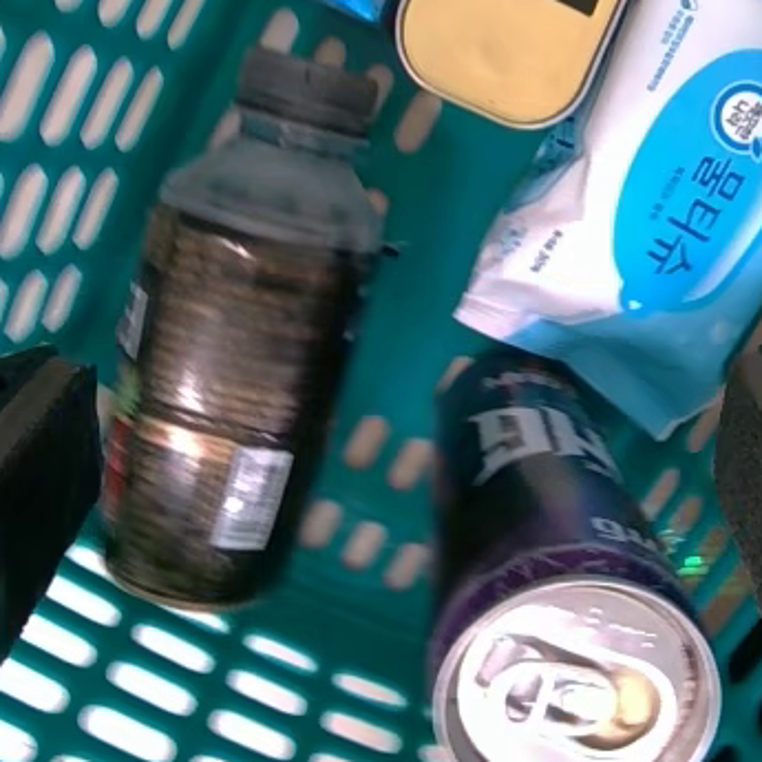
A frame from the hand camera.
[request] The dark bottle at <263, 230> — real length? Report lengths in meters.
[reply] around 0.16m
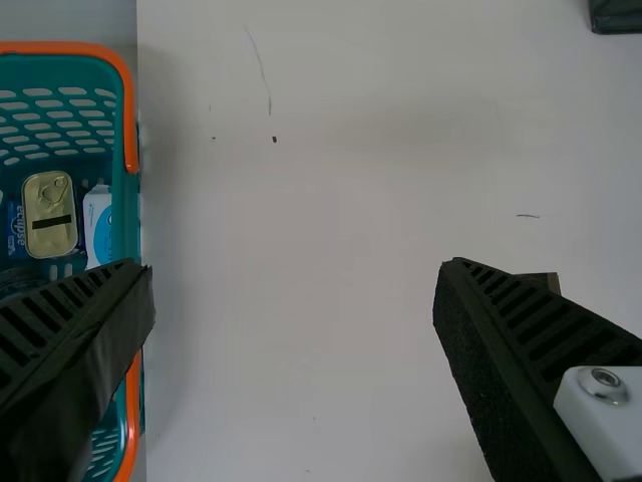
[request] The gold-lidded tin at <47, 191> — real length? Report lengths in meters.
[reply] around 0.10m
